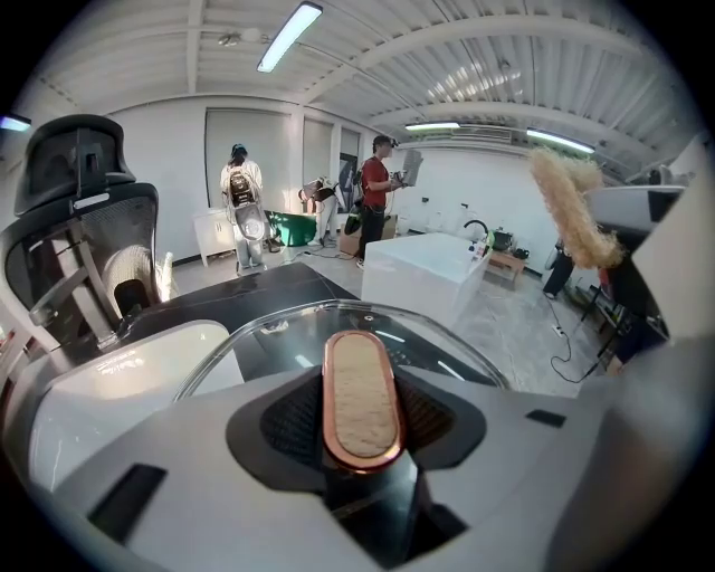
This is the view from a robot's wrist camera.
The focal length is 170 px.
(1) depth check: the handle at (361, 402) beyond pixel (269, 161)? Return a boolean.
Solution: false
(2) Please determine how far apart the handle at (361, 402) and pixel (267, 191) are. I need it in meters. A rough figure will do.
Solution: They're about 3.71 meters apart.
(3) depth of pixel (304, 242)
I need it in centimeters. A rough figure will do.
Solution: Roughly 297 centimeters from the viewpoint.
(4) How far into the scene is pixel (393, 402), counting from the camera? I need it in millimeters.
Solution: It's roughly 75 millimeters from the lens.
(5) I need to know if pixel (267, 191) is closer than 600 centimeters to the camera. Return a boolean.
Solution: true
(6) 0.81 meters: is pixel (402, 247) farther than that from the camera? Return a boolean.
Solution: true
